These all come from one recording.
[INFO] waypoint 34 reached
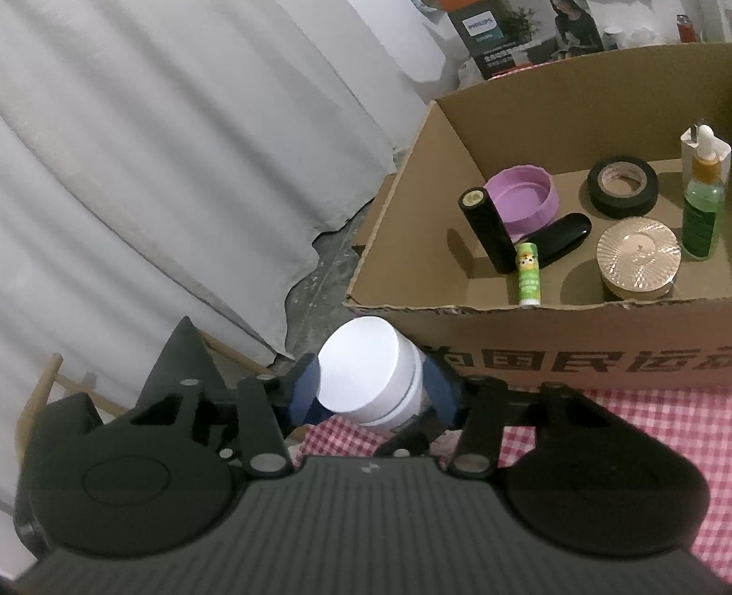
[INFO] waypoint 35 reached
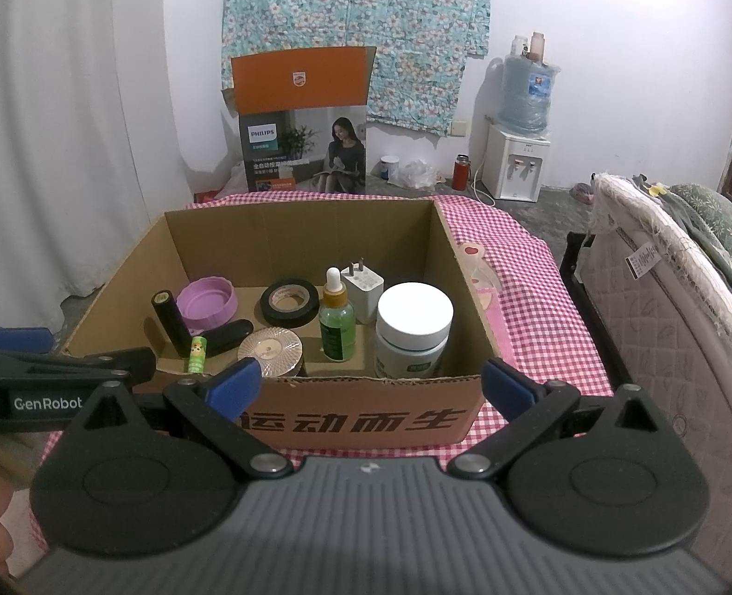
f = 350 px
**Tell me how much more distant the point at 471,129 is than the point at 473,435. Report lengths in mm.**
1366 mm

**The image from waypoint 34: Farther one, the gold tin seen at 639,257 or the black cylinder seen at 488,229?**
the black cylinder

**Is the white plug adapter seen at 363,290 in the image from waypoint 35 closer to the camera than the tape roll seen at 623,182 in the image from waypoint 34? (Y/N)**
N

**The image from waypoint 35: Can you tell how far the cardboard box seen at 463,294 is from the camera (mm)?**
258 mm

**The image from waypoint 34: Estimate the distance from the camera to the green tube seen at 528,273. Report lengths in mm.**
232 mm

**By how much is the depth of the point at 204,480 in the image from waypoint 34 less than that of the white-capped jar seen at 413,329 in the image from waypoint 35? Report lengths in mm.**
164 mm

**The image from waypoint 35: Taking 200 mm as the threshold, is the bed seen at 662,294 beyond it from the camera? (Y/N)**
Y

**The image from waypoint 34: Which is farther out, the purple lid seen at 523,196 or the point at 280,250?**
the point at 280,250

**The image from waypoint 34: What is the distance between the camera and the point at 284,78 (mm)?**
1073 mm

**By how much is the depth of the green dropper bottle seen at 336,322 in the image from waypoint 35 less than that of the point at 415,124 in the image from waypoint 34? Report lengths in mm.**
1090 mm

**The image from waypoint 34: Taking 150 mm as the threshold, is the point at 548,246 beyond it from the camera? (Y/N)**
Y

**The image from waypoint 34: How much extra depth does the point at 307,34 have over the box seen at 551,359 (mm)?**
949 mm

